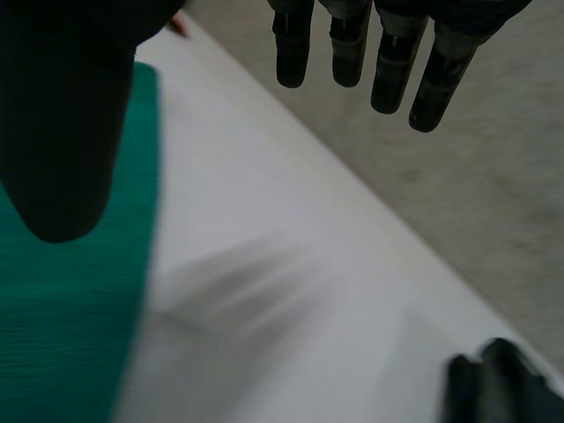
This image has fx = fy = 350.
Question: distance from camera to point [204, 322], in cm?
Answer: About 23.9 cm

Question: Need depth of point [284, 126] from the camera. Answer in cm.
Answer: About 64.7 cm

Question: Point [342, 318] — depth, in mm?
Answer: About 324 mm

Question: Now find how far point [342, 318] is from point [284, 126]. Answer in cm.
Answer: About 41.5 cm

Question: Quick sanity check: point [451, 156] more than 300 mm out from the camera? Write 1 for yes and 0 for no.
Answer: 1

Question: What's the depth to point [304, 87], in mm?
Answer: About 711 mm

